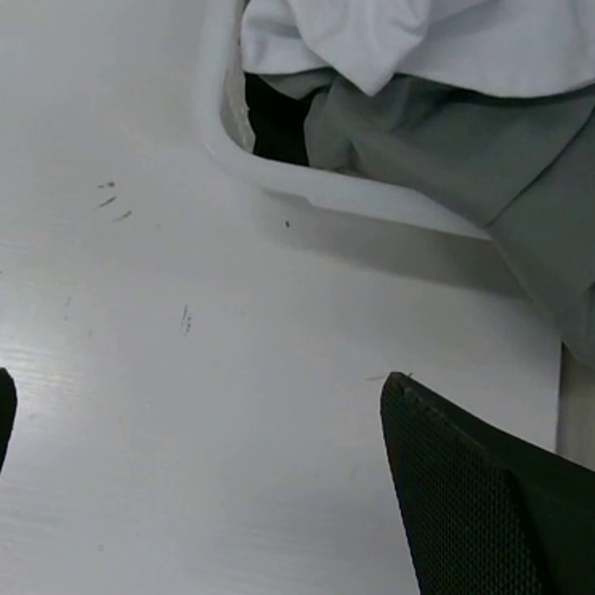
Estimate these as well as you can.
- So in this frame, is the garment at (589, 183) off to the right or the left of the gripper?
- Right.
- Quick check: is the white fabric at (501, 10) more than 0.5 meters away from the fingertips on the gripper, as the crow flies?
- No.
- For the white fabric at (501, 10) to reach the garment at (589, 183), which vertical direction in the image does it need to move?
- Down.
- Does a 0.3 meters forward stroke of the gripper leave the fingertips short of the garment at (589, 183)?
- No.
